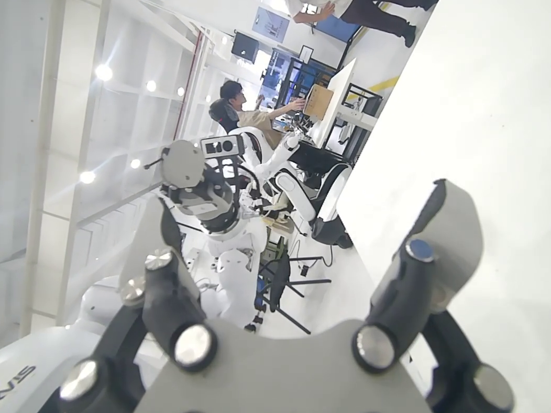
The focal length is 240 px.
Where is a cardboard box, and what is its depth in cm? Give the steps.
Position in the image: (318, 100)
Edges: (311, 116), (323, 87)
Apparent size = √((323 − 311)² + (116 − 87)²) = 31 px
Real size ≈ 22.2 cm
Depth = focal length × real size / apparent size = 240 × 22.2 / 31 = 171.9 cm
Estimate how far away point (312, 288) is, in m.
2.714
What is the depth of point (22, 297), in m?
3.032
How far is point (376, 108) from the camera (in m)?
2.265
